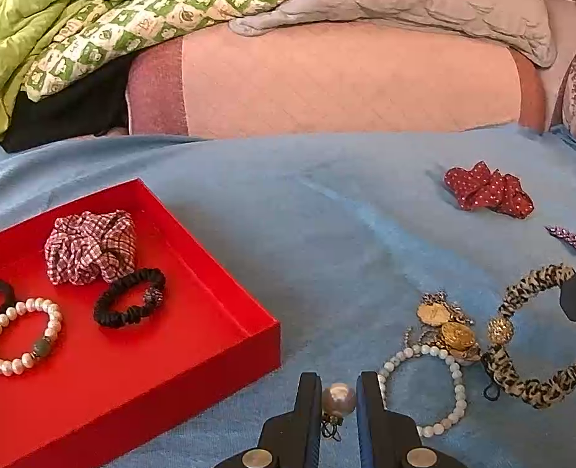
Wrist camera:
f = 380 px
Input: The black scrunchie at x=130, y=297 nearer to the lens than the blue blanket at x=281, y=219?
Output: Yes
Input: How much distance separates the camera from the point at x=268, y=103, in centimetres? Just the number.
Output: 58.0
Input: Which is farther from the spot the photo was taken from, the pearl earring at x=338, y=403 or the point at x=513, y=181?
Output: point at x=513, y=181
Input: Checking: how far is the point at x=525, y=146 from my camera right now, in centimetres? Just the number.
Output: 55.7
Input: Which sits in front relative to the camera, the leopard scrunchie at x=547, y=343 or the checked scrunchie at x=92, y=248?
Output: leopard scrunchie
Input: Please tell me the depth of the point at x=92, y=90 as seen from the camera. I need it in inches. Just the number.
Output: 22.0
